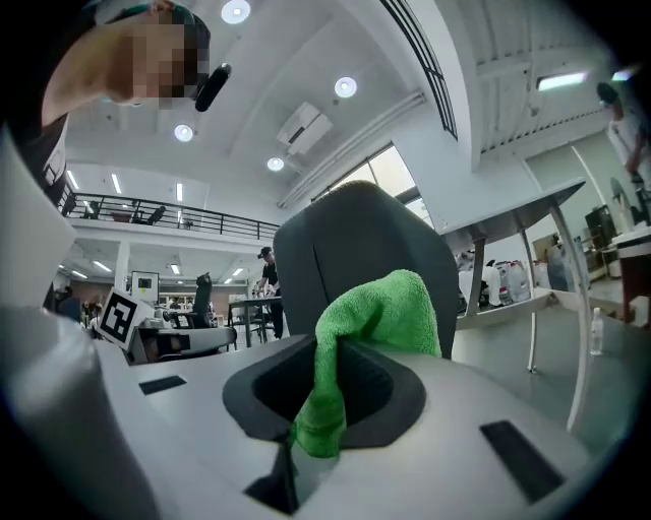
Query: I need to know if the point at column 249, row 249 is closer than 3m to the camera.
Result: No
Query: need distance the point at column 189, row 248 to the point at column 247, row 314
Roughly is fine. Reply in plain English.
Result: Looks like 3.6m.
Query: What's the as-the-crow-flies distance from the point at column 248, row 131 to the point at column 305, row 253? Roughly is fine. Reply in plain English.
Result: About 5.8m, straight-line.
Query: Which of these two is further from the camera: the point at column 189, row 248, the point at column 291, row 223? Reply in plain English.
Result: The point at column 189, row 248 is further.
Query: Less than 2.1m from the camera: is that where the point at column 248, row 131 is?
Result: No
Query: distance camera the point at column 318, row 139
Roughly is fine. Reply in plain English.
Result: 3.9m from the camera.
